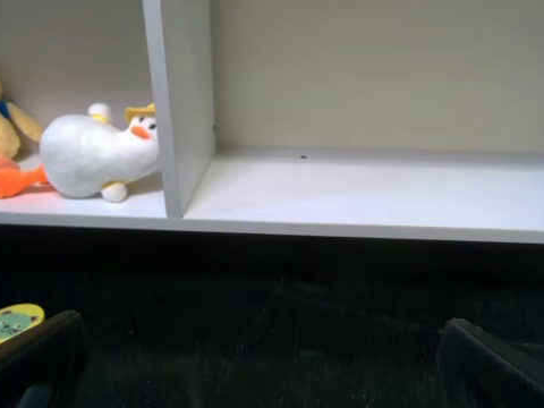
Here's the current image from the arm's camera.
Camera's view: is leftward or rightward the way to push the white duck plush seen at (96, 153) so it ends up touching the divider seen at (180, 102)?
A: rightward
B: leftward
A
If the white duck plush seen at (96, 153) were pushed toward the left edge of the photo, would it get horizontally farther from the divider seen at (180, 102)?
A: yes
B: no
A
